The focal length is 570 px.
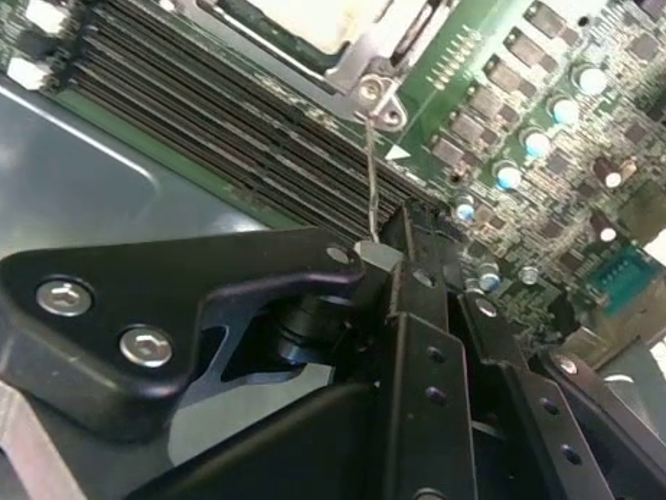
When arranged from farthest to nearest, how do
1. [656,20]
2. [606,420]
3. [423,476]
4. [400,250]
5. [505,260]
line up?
[505,260] → [656,20] → [400,250] → [606,420] → [423,476]

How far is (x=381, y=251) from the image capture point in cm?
13.2

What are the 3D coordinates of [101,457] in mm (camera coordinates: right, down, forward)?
(-27, 24, 67)

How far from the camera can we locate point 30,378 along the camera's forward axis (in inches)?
2.72

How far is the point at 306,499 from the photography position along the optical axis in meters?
0.065

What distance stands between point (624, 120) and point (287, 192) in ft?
0.401

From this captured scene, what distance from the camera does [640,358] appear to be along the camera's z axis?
195 millimetres

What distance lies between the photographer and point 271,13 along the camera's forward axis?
180mm

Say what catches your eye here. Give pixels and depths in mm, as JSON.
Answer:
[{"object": "locking lever", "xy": [372, 170], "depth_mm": 206}, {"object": "cpu cover", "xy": [375, 62], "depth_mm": 188}]

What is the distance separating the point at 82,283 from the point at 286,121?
13.6 centimetres

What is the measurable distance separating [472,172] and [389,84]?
0.044 meters

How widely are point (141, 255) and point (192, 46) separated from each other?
128 mm

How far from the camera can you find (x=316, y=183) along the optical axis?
0.701ft

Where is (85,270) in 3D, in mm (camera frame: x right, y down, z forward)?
(-33, 3, 79)

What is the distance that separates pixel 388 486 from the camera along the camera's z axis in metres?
0.062

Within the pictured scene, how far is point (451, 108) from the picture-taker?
0.195m

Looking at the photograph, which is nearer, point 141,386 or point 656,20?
point 141,386

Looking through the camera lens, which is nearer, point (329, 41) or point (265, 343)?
point (265, 343)
